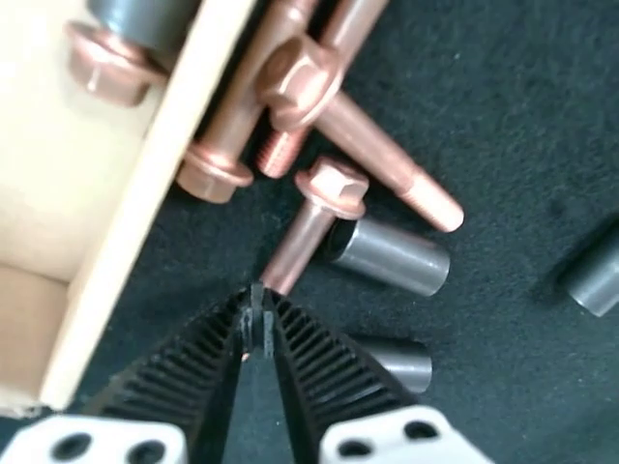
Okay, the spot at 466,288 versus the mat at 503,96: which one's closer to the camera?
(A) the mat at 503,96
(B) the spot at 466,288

(A) the mat at 503,96

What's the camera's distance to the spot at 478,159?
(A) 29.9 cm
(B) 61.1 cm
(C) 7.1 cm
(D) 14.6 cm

(D) 14.6 cm

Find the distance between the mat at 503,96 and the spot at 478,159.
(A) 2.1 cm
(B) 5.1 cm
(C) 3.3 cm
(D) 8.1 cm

(A) 2.1 cm

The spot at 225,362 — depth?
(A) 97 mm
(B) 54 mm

(A) 97 mm

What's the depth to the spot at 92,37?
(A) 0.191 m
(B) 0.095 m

(B) 0.095 m

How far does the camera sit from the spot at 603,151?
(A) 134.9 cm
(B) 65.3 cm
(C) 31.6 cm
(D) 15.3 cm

(D) 15.3 cm

